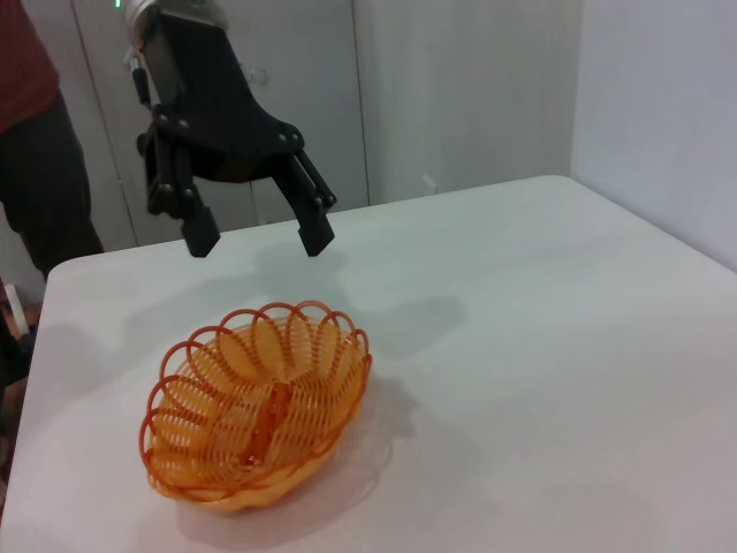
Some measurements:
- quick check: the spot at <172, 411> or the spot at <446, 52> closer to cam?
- the spot at <172, 411>
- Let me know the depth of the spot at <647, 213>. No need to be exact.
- approximately 75 cm
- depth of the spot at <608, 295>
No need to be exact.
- approximately 62 cm
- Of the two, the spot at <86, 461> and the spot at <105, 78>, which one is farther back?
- the spot at <105, 78>
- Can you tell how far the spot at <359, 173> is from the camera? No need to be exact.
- approximately 211 cm
